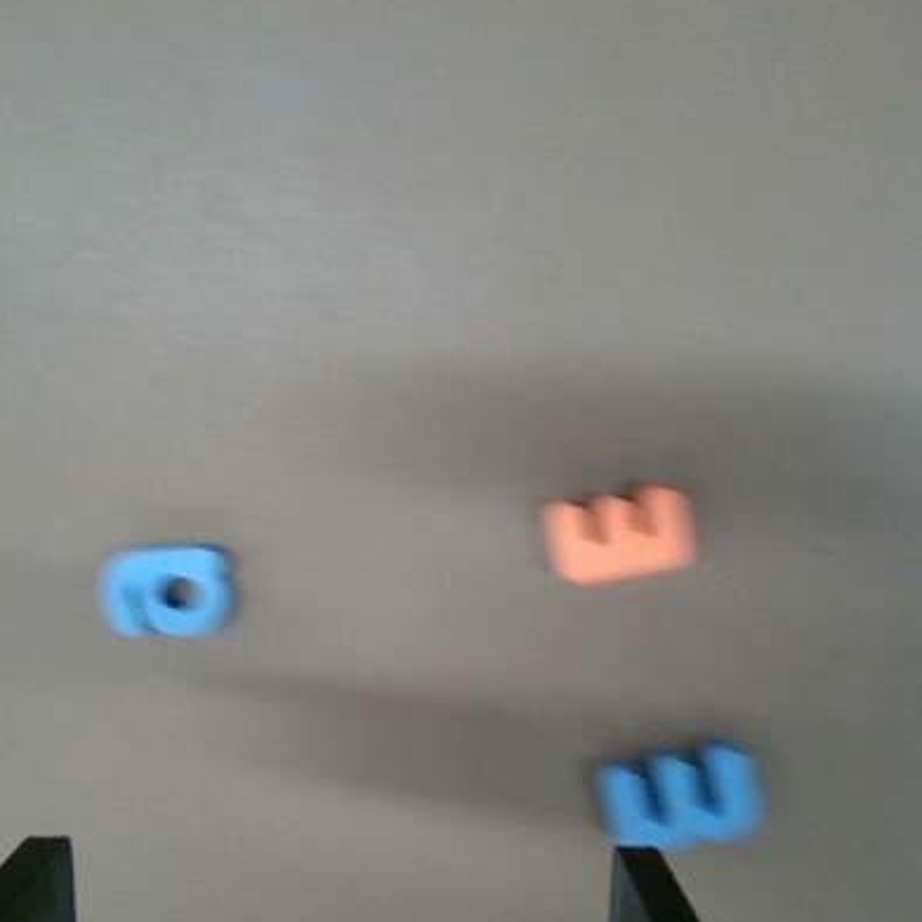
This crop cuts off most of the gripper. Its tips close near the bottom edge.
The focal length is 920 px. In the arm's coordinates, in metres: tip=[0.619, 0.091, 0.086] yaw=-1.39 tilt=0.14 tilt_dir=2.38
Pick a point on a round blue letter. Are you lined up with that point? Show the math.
Round blue letter: pixel (170, 590)
Going straight down, the gripper lands at: (400, 712)
Error right in the image ≈ -0.063 m
Error up in the image ≈ 0.034 m
Image right, in the arm's axes = (cos(yaw), sin(yaw)) = (cos(-1.39), sin(-1.39)) = (0.180, -0.984)
Image up, in the arm's axes = (-sin(yaw), cos(yaw)) = (0.984, 0.180)
Move = error right × image right + error up × image up = -0.063 × (0.180, -0.984) + 0.034 × (0.984, 0.180) = (0.022, 0.068) m
Target = tip + move = (0.619, 0.091) + (0.022, 0.068) = (0.641, 0.159) m
Distance to move = √(0.022² + 0.068²) = 0.071 m
Lined up (within 0.02 m)? 0.071 ≥ 0.02, so no
